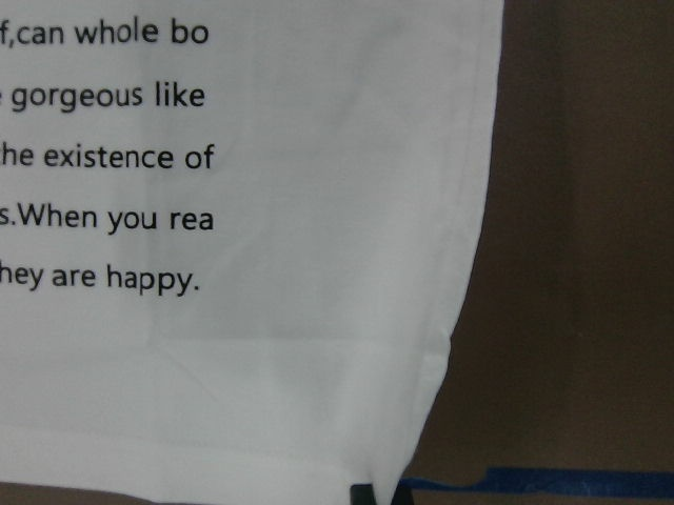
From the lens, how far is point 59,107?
0.588 ft

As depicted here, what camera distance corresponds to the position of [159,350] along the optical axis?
183 mm

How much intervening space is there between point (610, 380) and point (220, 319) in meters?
0.142

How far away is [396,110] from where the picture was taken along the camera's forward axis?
171mm

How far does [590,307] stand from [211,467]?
0.497 ft

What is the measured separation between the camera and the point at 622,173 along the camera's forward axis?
0.168 metres

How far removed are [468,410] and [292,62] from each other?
0.461 ft

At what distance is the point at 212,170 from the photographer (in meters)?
0.177

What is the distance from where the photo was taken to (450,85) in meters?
0.169

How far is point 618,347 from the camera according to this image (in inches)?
6.77

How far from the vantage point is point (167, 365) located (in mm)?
183

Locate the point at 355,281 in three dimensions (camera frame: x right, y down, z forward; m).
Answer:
(0.006, 0.011, 0.175)

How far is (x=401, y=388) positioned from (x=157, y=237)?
0.345 ft

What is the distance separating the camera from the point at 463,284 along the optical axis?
0.572 feet

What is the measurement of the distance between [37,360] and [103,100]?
4.02 inches

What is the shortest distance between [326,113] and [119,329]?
0.366ft

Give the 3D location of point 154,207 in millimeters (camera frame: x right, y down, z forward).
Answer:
(-68, -16, 179)

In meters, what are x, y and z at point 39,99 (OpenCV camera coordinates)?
(-0.111, -0.056, 0.180)
